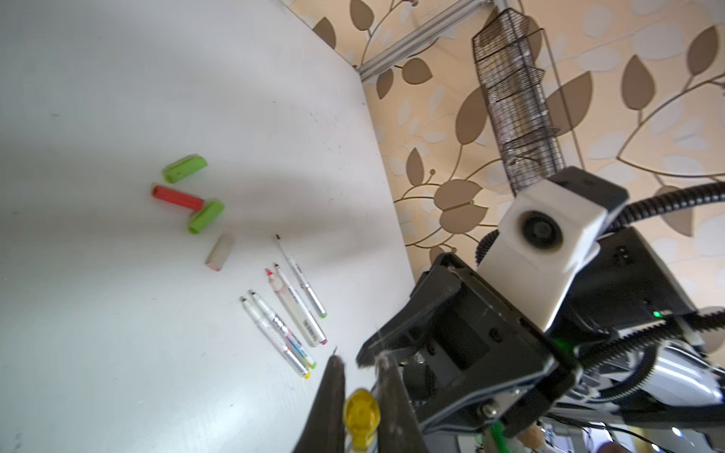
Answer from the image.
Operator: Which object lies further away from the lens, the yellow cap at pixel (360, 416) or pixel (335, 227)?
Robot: pixel (335, 227)
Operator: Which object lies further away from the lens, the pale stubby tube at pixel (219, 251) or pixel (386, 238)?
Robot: pixel (386, 238)
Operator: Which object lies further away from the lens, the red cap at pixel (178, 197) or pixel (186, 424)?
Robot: red cap at pixel (178, 197)
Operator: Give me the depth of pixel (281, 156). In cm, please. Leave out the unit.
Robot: 37.7
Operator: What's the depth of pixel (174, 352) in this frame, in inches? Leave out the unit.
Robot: 8.2
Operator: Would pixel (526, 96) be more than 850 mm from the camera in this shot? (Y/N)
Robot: N
